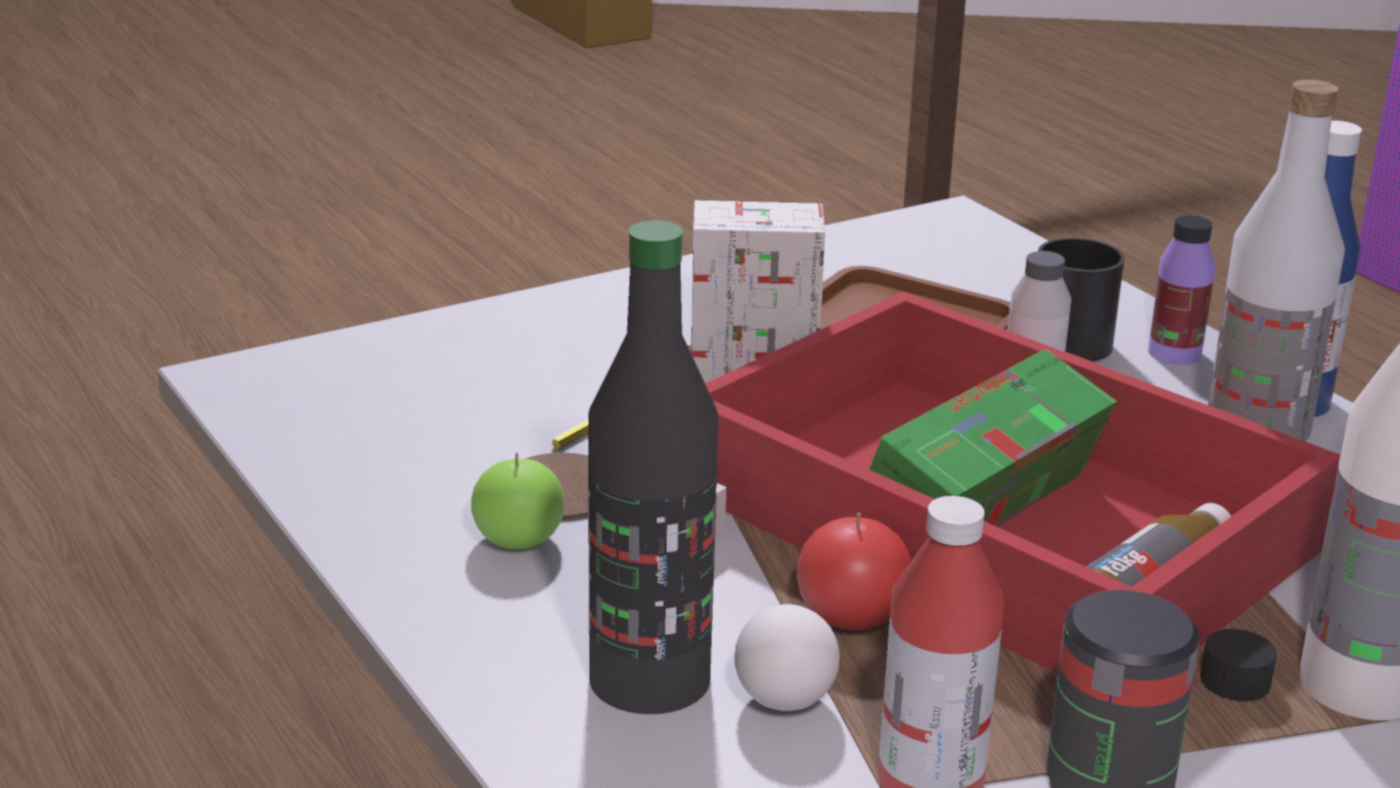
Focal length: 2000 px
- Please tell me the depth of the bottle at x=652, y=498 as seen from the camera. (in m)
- From where the picture was taken, the bottle at x=652, y=498 is about 1.14 m away.
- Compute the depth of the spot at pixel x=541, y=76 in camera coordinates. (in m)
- Measured from the camera, the spot at pixel x=541, y=76 is 4.25 m away.
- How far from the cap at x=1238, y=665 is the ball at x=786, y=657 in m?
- Straight-line distance, the ball at x=786, y=657 to the cap at x=1238, y=665: 0.28 m.
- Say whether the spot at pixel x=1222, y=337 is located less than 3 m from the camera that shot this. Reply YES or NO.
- YES
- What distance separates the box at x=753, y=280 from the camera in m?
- The box at x=753, y=280 has a depth from the camera of 1.51 m.
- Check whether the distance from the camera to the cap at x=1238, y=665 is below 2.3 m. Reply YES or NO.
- YES
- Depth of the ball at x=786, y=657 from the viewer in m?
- Looking through the camera, the ball at x=786, y=657 is about 1.18 m away.
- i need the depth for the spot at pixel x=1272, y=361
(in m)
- Relative to the camera, the spot at pixel x=1272, y=361 sits at a depth of 1.42 m.
